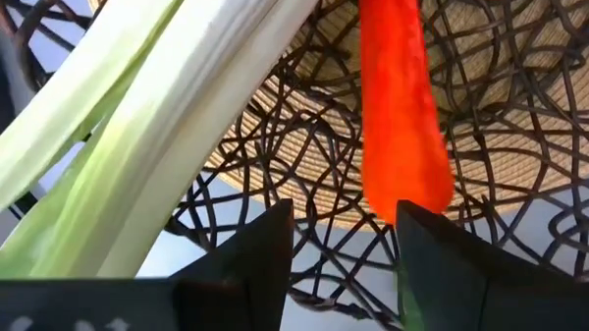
Compared with the leek at pixel (148, 136), which side is the carrot at pixel (398, 106) on in the image, left or right?
right
Would the gripper's fingertips be past the carrot at pixel (398, 106) after a 0.07 metres push forward?
yes
Looking at the photo, should the gripper move up or down to increase its distance from the carrot at pixel (398, 106)?
down
